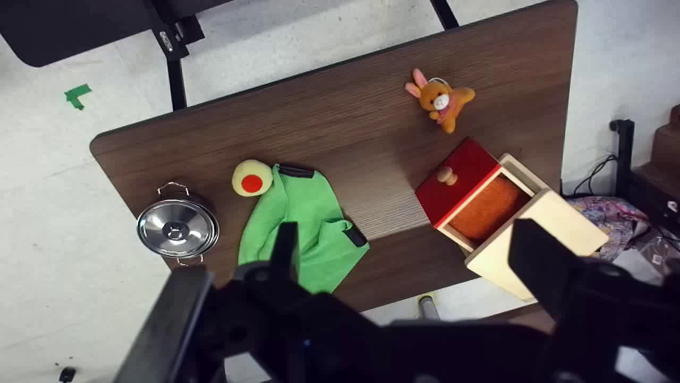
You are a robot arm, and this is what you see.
The Euclidean distance from the green towel at 313,209 to the orange toy rabbit at 444,101 measures 241 mm.
A string stretched from the surface at 338,143 to the surface at 552,37 would measure 307 mm.
The range from the camera to the orange toy rabbit at 444,101 is 485 mm.
Of the surface at 465,357 and the surface at 338,143, the one nearer the lens is the surface at 465,357.
The distance between the lens and the green towel at 313,209 is 584 mm.
Relative to the camera, the surface at 567,216 sits at a depth of 525 mm.
From the viewpoint of this photo, the surface at 552,37 is 501 mm away.
From where the picture was taken, the surface at 248,142 is about 517 mm away.
